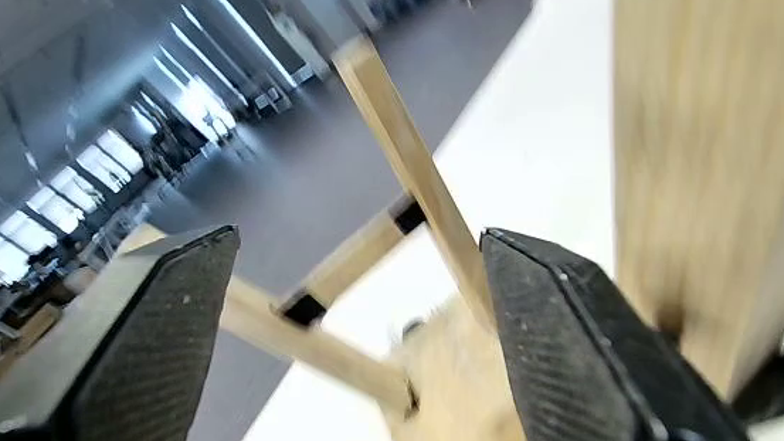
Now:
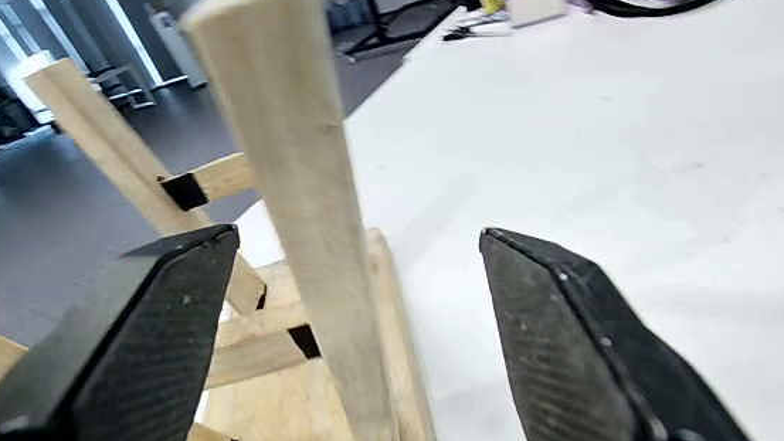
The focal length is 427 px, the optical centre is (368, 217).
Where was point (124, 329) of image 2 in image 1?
on the gripper
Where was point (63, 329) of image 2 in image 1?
on the gripper
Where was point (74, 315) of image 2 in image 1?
on the gripper
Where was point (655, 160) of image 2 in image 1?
out of view
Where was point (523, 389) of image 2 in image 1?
on the gripper
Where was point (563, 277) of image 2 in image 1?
on the gripper
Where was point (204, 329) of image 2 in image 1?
on the gripper
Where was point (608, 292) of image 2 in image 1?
on the gripper
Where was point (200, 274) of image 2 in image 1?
on the gripper
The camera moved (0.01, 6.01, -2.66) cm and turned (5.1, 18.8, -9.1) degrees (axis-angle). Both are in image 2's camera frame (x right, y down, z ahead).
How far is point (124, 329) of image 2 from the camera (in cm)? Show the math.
In image 1: it moves with the camera, so can't triangulate
Depth ~ 5.8 cm
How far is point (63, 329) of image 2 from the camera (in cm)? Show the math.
In image 1: it moves with the camera, so can't triangulate
Depth ~ 5.8 cm
